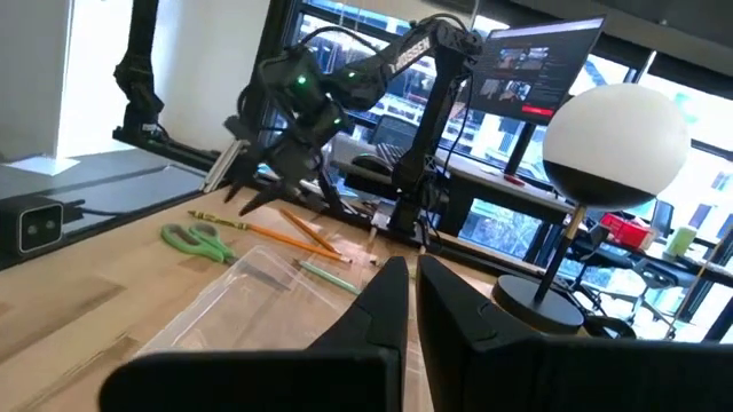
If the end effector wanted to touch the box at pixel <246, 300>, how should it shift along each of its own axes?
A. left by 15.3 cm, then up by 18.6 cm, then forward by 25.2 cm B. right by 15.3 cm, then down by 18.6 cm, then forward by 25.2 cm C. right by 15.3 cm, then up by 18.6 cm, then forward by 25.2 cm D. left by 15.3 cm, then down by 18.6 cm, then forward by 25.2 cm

D

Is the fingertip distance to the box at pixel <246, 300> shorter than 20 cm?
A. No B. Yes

A

